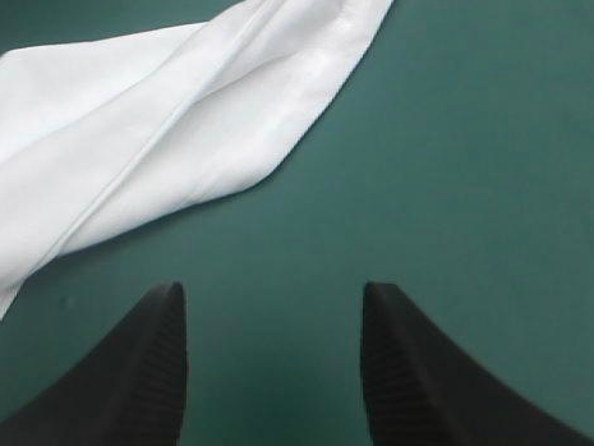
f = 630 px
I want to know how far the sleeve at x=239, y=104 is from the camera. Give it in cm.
Around 31.8 centimeters.
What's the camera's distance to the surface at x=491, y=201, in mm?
Around 311 millimeters.
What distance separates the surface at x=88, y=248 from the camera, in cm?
Around 29.5 centimeters.
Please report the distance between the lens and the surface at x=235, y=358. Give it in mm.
Around 285 millimeters.
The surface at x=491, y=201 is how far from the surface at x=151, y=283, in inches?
Around 6.5 inches.
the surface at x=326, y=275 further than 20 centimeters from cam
Yes.
